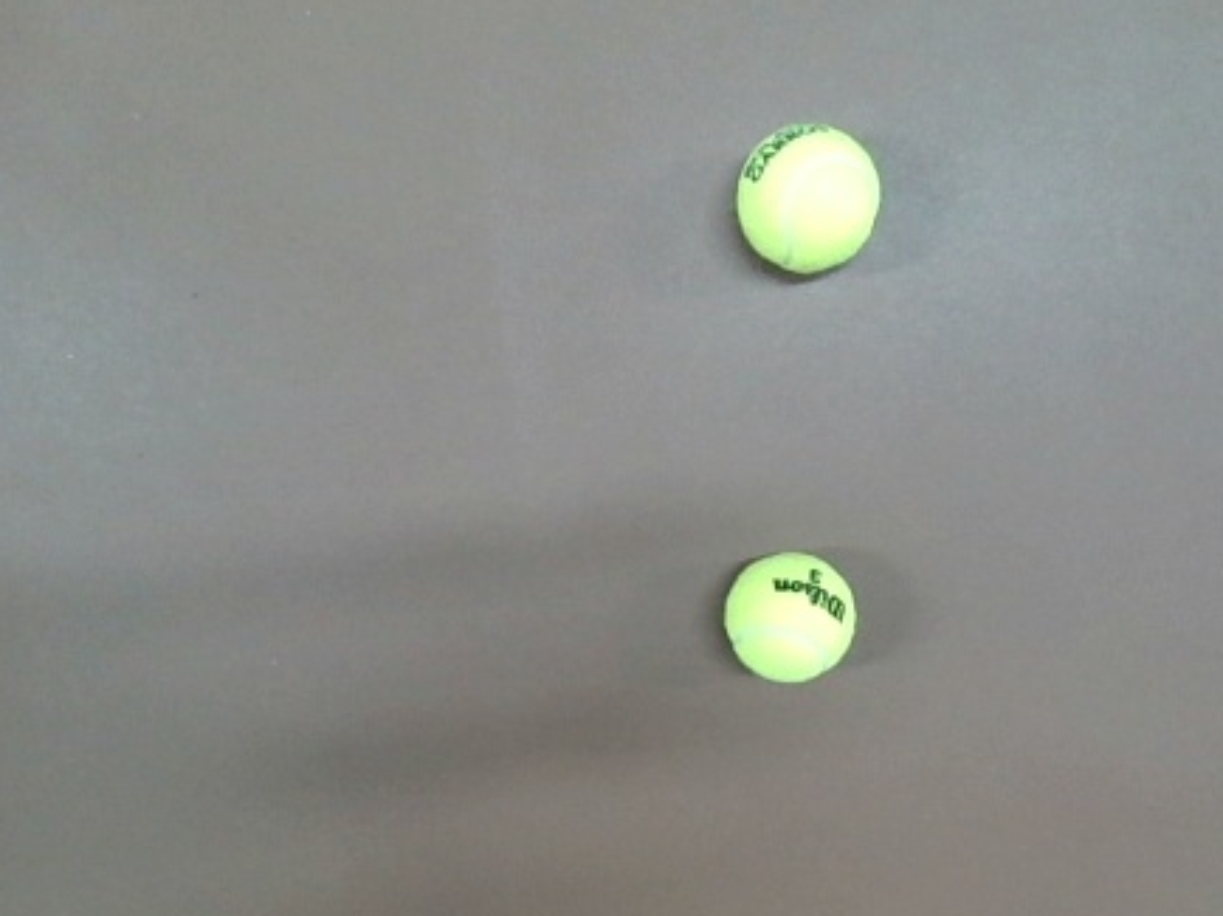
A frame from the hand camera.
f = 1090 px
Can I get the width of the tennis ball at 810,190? roughly 6.6 centimeters
